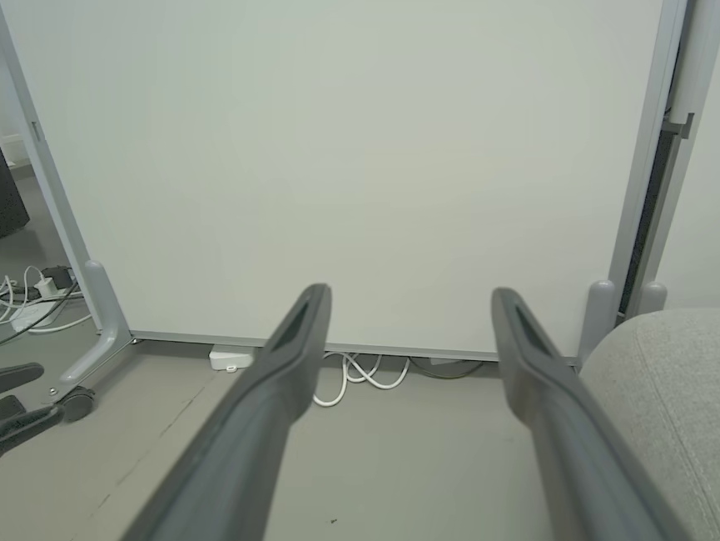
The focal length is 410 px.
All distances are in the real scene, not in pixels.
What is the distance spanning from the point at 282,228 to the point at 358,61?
300 mm

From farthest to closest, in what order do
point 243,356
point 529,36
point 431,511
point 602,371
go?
point 243,356 → point 431,511 → point 529,36 → point 602,371

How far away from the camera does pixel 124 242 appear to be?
834 millimetres

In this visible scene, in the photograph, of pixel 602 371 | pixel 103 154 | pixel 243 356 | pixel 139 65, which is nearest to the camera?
pixel 602 371

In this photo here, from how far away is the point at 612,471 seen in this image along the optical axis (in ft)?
0.185

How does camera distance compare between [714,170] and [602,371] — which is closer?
[602,371]

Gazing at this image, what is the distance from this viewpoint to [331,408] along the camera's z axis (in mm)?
778

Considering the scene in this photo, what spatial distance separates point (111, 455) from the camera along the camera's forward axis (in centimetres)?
73.4

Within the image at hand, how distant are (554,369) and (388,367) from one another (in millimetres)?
812

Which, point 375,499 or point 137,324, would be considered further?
point 137,324

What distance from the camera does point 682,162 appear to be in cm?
52.2

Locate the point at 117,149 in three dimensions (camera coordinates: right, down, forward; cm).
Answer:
(-40.9, -20.4, 74.1)

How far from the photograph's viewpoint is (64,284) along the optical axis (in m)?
1.295

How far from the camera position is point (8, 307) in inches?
47.99

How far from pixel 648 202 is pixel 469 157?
28.7 cm

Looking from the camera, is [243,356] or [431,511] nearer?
[431,511]

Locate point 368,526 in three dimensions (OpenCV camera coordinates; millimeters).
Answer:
(10, 362, 568)

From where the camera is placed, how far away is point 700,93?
1.577ft

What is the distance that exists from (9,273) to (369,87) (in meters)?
1.616

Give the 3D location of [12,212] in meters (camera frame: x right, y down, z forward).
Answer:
(-1.538, -0.255, 1.962)

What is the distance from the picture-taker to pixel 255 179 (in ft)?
2.303

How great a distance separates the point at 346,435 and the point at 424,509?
0.191m

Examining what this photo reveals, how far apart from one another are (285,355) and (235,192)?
0.682 m
